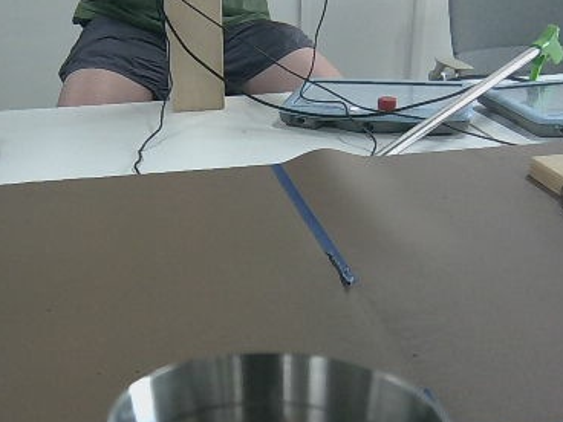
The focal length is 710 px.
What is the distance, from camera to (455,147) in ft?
3.532

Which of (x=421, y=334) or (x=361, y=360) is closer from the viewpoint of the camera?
(x=361, y=360)

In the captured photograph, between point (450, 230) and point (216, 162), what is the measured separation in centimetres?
52.0

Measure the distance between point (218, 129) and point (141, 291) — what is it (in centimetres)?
72.9

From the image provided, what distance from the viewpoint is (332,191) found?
62.8 cm

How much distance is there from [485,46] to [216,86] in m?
1.405

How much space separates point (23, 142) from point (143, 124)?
203mm

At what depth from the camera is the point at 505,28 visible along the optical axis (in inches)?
94.44

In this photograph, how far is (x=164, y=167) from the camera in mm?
998

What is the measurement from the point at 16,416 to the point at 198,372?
0.539 ft

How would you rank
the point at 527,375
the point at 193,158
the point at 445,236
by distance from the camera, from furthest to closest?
1. the point at 193,158
2. the point at 445,236
3. the point at 527,375

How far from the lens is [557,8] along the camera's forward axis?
2.416 meters

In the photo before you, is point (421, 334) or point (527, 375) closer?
point (527, 375)

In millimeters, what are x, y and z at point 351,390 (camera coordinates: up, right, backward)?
(-60, 23, -238)

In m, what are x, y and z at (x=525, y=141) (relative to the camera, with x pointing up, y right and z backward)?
(0.102, 0.358, -1.101)

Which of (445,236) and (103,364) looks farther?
(445,236)

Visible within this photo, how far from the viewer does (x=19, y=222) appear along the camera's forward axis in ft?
1.862

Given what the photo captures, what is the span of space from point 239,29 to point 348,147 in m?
0.622

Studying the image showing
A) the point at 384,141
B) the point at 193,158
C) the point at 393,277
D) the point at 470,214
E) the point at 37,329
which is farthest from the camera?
the point at 384,141

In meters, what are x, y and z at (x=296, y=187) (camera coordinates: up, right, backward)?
(0.021, 0.012, -0.640)

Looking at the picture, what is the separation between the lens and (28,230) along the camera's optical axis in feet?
1.810

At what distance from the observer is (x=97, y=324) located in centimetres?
42.4

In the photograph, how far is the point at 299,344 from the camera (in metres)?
0.409
